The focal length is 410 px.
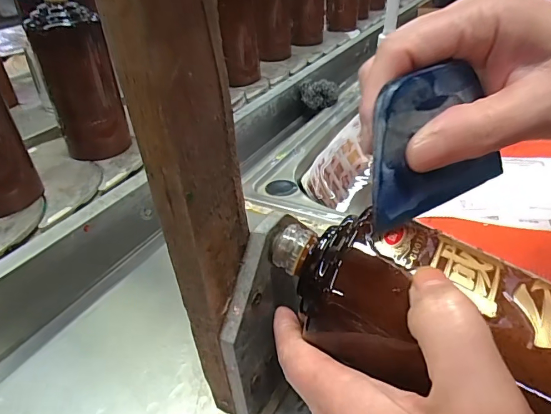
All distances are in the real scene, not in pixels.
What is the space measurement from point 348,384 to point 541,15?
164 mm

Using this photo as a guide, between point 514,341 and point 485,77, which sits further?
point 485,77

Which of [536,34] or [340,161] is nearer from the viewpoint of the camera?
[536,34]

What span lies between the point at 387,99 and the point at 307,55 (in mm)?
771

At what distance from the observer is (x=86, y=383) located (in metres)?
0.29

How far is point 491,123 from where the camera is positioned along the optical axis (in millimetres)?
160

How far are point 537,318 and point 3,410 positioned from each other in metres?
0.33

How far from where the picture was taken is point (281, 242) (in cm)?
21.8

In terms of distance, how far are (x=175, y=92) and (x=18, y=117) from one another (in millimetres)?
578

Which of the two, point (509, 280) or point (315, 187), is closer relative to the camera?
point (509, 280)

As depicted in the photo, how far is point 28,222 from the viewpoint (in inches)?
16.00

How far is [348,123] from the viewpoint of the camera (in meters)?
0.69

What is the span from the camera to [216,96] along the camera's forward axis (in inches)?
6.61

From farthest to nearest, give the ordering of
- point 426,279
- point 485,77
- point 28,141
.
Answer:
point 28,141 > point 485,77 > point 426,279

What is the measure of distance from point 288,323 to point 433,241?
3.33 inches

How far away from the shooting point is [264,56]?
2.846ft

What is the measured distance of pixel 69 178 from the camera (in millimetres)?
481

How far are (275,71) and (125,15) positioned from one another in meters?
0.70

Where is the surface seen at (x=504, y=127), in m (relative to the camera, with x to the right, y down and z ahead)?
(0.088, -0.031, 0.160)

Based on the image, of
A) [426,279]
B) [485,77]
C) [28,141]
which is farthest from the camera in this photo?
[28,141]

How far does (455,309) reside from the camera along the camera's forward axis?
13.3 centimetres

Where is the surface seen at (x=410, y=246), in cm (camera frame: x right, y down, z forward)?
(5.8, 1.7, 17.8)

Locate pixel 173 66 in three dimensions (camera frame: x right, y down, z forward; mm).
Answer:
(-36, -49, 143)
